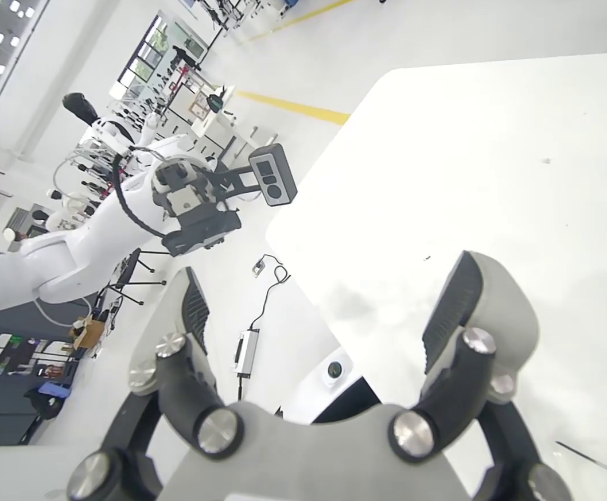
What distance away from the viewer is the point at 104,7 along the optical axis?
5247mm

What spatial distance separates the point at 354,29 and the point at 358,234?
2946 millimetres

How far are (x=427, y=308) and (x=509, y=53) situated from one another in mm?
1632

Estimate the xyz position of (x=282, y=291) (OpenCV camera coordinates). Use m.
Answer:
(-0.126, 0.262, 1.666)

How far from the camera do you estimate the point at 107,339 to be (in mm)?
3819

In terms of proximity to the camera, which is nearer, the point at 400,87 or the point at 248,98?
the point at 400,87

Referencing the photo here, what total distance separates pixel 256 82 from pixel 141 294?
3.569 metres

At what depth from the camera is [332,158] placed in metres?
0.706

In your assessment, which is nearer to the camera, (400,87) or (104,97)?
(400,87)

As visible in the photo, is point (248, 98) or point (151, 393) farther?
point (248, 98)

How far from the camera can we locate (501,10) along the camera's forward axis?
1372mm

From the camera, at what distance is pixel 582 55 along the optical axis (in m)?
0.360

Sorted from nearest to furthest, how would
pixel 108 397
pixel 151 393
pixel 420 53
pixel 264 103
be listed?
pixel 151 393 < pixel 420 53 < pixel 108 397 < pixel 264 103

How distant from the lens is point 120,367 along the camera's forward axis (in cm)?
304.2

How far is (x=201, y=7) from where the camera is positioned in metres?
5.546

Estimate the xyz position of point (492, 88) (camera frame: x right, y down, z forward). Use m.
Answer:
(0.348, -0.297, 0.447)

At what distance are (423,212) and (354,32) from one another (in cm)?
290.7

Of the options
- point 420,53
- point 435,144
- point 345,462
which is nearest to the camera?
point 345,462

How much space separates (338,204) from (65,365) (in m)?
5.323

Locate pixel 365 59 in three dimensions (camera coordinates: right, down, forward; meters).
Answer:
(0.540, -1.624, 2.145)

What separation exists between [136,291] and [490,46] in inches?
176.02

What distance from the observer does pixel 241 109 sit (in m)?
3.974

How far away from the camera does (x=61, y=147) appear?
5655 mm
